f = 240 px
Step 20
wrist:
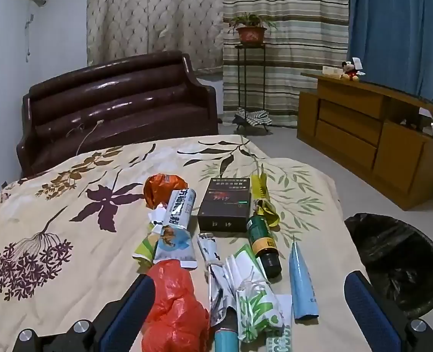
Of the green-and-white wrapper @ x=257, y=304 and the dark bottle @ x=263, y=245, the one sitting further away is the dark bottle.
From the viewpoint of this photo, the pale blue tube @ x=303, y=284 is 6.6 inches away.
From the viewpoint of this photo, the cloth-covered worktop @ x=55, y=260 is 8.9 inches away.
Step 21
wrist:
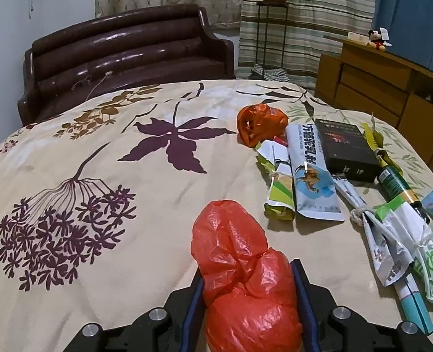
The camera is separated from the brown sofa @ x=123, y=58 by 74.0 inches.
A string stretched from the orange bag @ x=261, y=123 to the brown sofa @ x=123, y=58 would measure 85.5 inches.
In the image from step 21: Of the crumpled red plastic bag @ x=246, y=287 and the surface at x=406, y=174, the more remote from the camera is the surface at x=406, y=174.
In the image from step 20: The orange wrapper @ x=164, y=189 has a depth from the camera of 11.9 inches.
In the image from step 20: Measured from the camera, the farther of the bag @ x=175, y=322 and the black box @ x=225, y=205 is the black box.
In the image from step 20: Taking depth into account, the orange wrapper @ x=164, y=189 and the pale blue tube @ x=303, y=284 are 8.1 inches apart.
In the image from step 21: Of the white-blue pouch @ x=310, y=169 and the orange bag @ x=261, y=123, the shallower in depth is the white-blue pouch.
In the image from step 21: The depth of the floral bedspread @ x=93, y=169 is 8.8 inches.
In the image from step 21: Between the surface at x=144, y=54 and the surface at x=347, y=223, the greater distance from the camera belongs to the surface at x=144, y=54.
